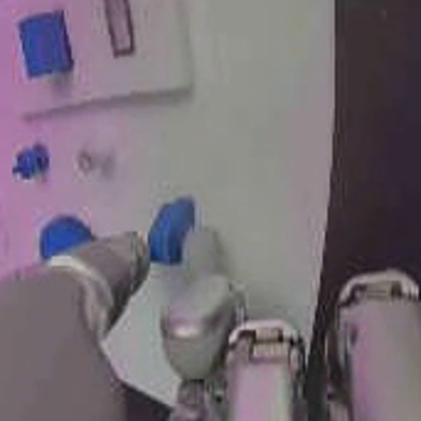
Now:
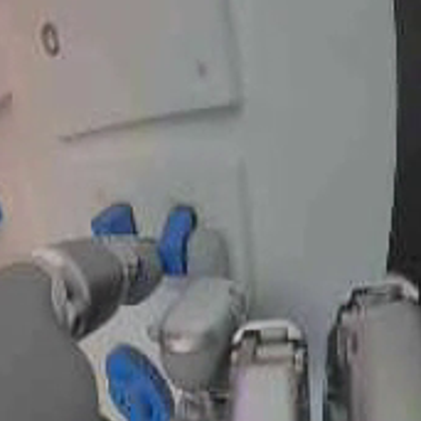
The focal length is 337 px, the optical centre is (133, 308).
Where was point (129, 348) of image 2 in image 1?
[61, 216]
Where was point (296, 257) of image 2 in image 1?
[235, 16]
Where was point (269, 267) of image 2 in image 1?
[206, 37]
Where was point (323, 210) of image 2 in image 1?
out of view
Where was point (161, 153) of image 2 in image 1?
out of view
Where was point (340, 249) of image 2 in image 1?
out of view
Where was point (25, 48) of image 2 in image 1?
out of view
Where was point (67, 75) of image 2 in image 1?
out of view
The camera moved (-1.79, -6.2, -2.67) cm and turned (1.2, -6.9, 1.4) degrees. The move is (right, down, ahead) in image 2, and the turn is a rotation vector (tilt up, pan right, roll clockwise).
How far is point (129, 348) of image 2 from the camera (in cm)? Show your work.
Same point in image 1: (61, 216)
Lens distortion: too large to triangulate
Depth by eye ≈ 23.1 cm
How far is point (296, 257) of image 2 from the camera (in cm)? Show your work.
Same point in image 1: (235, 16)
Lens distortion: too large to triangulate
Depth by eye ≈ 11.7 cm
